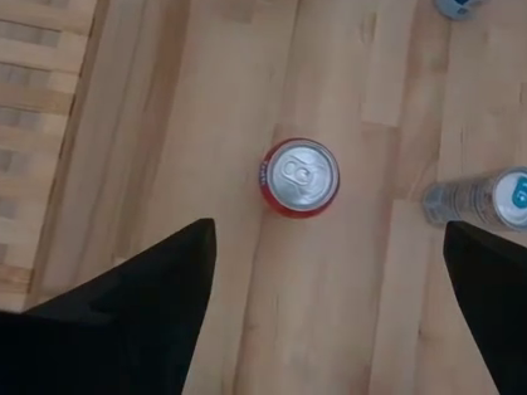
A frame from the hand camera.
fingertips to the red can seen at 299,178, forward component along the approach axis only?
A. 91 centimeters
B. 9 centimeters
C. 42 centimeters
D. 19 centimeters
D
From the wrist camera, does the red can seen at 299,178 show up left or right of the gripper?
A. left
B. right
A
